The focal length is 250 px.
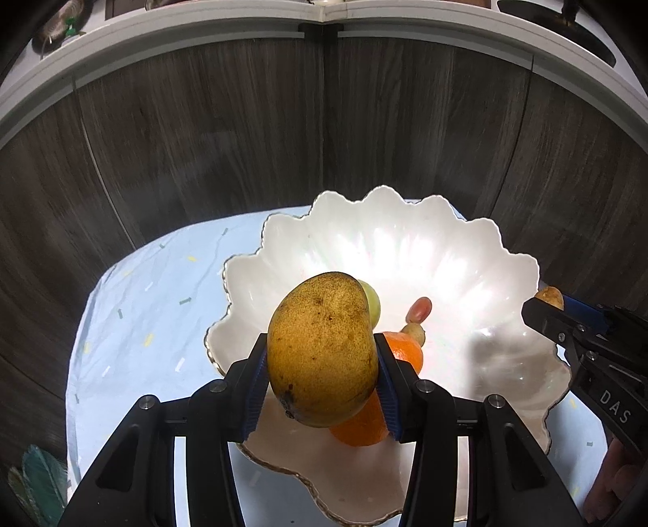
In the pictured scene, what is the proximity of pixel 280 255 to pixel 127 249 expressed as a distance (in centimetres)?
29.8

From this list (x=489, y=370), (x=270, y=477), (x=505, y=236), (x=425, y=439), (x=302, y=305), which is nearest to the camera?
(x=425, y=439)

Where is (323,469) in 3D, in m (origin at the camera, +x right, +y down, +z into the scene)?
(0.001, 0.111, 0.111)

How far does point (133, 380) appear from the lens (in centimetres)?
16.8

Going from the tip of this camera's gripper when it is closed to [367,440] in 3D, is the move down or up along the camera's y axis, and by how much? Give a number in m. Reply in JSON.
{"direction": "down", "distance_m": 0.065}

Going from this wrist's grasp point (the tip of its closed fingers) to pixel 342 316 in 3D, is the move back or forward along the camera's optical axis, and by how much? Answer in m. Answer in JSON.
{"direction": "back", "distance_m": 0.030}

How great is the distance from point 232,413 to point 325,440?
102mm

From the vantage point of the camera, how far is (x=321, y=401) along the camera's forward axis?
0.08 metres

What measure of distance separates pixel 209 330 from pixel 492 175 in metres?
0.41

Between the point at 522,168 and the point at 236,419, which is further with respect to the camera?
the point at 522,168

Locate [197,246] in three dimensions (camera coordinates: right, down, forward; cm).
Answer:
(-15.9, -3.7, 29.0)

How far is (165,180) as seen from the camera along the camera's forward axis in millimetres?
311

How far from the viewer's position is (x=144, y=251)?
11.14 inches

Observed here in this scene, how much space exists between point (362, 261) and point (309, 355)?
0.18 m

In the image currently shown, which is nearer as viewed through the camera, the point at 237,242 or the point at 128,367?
the point at 128,367

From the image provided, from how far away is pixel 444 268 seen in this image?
0.792 feet

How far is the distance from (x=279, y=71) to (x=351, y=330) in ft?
1.50

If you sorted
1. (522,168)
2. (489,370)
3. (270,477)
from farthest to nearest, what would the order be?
(522,168), (489,370), (270,477)

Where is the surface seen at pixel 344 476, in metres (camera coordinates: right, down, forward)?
(0.014, 0.120, 0.112)

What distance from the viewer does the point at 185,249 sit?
285 mm

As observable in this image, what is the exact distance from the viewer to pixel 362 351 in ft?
0.30

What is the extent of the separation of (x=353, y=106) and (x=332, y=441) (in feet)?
1.68

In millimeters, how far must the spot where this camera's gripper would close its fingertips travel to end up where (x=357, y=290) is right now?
35

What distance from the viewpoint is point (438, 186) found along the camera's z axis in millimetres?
380

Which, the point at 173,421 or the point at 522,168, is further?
the point at 522,168

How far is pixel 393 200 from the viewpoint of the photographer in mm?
247

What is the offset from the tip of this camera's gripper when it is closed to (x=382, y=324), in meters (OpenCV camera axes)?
(0.054, 0.009, 0.081)
